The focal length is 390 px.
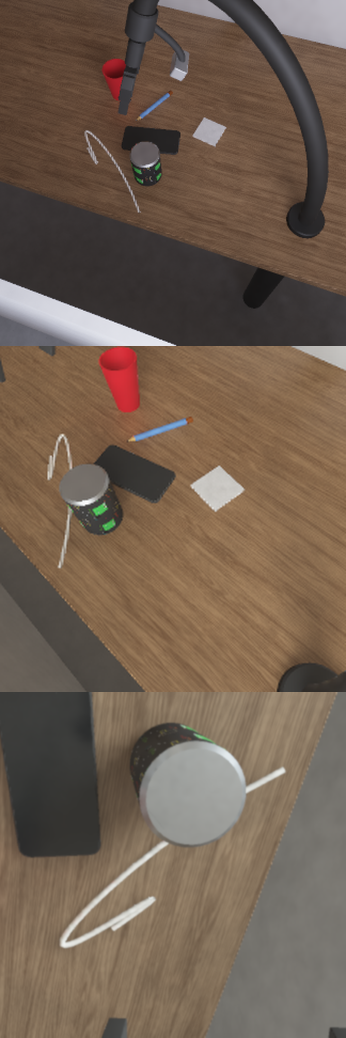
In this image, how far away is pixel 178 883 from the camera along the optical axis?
16.27 inches

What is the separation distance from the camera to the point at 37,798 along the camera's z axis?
0.342 m

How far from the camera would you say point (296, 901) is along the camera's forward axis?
847 millimetres

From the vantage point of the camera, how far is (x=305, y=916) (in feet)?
2.636

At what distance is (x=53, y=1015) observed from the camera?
0.467 meters

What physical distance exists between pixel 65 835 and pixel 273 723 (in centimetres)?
21.9

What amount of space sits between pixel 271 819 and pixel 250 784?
0.048 m

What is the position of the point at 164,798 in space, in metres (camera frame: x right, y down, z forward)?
(-0.006, -0.044, 0.254)

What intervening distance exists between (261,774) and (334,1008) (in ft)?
1.653

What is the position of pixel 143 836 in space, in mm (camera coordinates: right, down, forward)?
(-29, -28, 383)

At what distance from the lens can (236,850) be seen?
1.334ft

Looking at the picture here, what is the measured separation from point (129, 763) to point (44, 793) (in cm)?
7.9

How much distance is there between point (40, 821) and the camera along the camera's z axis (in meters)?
0.351

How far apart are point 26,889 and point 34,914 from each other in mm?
30

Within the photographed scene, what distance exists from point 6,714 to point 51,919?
0.666ft

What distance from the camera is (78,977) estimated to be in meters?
0.447

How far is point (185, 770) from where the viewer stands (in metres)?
0.248

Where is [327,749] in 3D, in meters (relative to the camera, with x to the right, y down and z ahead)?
(0.329, -0.246, 0.816)
